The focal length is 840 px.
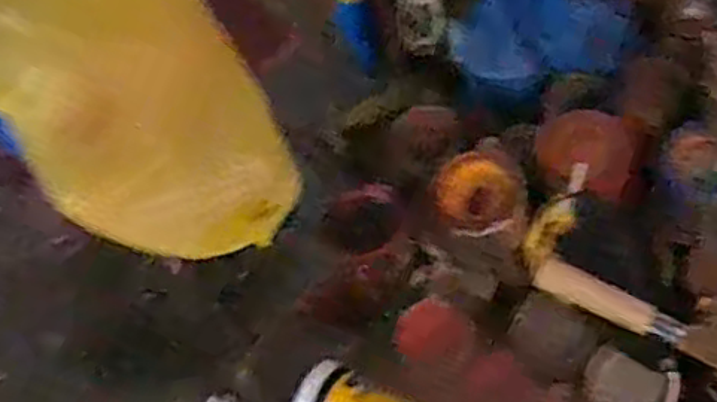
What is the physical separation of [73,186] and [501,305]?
36.3 cm

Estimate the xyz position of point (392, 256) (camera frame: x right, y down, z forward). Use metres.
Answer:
(0.034, 0.050, 0.763)

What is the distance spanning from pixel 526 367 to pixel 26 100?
430mm

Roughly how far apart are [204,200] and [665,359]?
361 mm

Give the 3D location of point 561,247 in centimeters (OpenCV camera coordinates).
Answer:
(16.7, 3.9, 67.1)

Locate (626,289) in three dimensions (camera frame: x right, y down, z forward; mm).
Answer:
(219, 73, 660)

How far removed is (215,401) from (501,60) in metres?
0.982

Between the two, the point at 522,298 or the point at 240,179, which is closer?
the point at 240,179

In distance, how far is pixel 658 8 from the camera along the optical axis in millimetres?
780

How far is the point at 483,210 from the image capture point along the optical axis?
0.664 m

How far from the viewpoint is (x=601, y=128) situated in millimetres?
670

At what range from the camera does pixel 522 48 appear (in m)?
0.815

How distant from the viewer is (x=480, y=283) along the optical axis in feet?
2.264

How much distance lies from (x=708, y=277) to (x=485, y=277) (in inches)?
7.24

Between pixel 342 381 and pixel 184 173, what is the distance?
9.32 inches

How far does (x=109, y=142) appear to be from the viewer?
1.484 feet

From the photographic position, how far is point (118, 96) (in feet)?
1.457

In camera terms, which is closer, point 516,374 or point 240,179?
point 240,179

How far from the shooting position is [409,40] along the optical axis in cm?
159.7

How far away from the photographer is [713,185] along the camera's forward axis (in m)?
0.647
